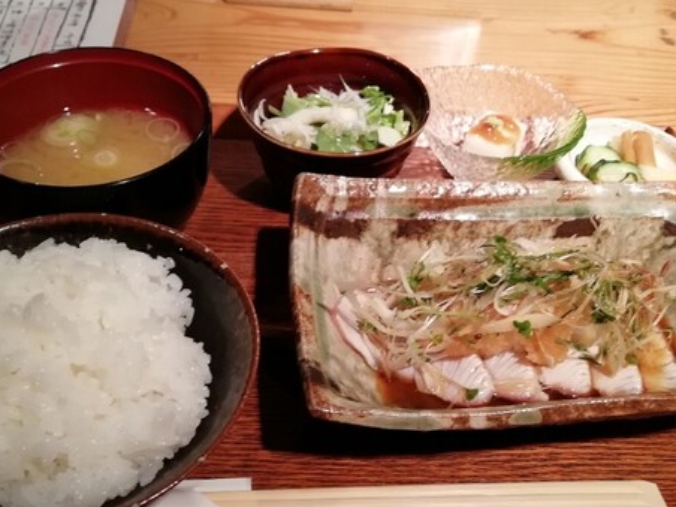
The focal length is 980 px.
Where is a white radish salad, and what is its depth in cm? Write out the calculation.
Location: (335, 120)
Endpoints: (254, 118), (410, 123)
Apparent size = sqrt((410 - 254)^2 + (123 - 118)^2) = 156 px
Actual size ≈ 7.6 cm
Depth = focal length * actual size / apparent size = 980 * 7.6 / 156 = 47.7 cm
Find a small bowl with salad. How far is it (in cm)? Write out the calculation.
Location: (332, 112)
Endpoints: (241, 114), (428, 112)
Apparent size = sqrt((428 - 241)^2 + (114 - 112)^2) = 187 px
Actual size ≈ 9.3 cm
Depth = focal length * actual size / apparent size = 980 * 9.3 / 187 = 48.7 cm
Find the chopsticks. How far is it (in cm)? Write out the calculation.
Location: (443, 498)
Endpoints: (210, 498), (663, 498)
Apparent size = 663 - 210 = 453 px
Actual size ≈ 17.2 cm
Depth = focal length * actual size / apparent size = 980 * 17.2 / 453 = 37.2 cm
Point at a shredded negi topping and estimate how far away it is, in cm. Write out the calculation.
Location: (513, 305)
Endpoints: (355, 308), (672, 296)
Apparent size = sqrt((672 - 355)^2 + (308 - 296)^2) = 317 px
Actual size ≈ 14.1 cm
Depth = focal length * actual size / apparent size = 980 * 14.1 / 317 = 43.6 cm
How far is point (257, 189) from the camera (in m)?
0.484
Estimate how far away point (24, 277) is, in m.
0.378
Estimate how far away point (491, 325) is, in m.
0.428
